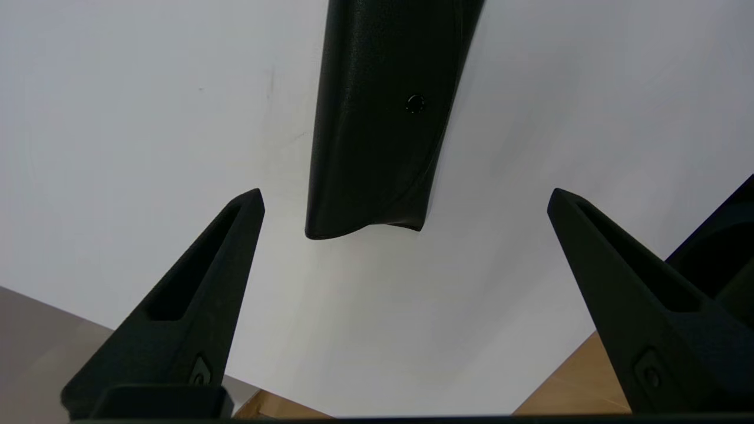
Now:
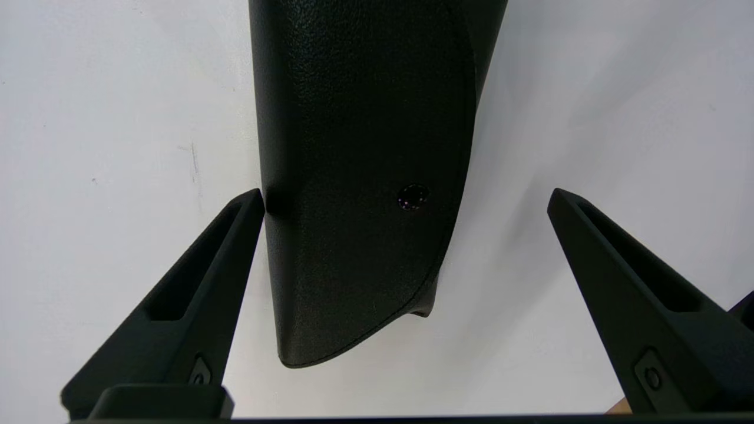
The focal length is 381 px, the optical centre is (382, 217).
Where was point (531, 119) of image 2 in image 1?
[511, 73]
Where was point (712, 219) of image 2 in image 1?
[645, 172]
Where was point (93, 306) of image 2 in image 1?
[171, 195]
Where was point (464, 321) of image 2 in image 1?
[451, 245]
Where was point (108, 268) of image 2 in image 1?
[191, 161]
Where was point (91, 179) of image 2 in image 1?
[200, 86]
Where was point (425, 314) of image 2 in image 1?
[418, 228]
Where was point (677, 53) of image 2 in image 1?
[612, 35]
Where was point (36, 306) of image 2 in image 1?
[130, 189]
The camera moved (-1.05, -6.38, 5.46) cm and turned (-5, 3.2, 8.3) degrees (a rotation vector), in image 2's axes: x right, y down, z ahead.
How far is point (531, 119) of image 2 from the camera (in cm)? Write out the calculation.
In image 1: (511, 73)
Lens distortion: small
Corrected for the turn = (511, 73) rotated by (5, -3.2, -8.3) degrees = (467, 20)
Parallax in y = 20 - 119 = -99 px
Pixels from centre = 20 - 217 = -197 px
Depth = (focal length · move down - pixels from centre · move ahead) / parallax = (381 · (-6.38) - (-197) · 5.46) / (-99) = (-2430.78 - (-1075.62)) / (-99) = -1355.16 / (-99) = 13.7 cm
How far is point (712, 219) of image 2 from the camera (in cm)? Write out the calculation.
In image 1: (645, 172)
Lens distortion: small
Corrected for the turn = (645, 172) rotated by (5, -3.2, -8.3) degrees = (608, 105)
Parallax in y = 105 - 219 = -114 px
Pixels from centre = 105 - 217 = -112 px
Depth = (focal length · move down - pixels from centre · move ahead) / parallax = (381 · (-6.38) - (-112) · 5.46) / (-114) = (-2430.78 - (-611.52)) / (-114) = -1819.26 / (-114) = 16.0 cm
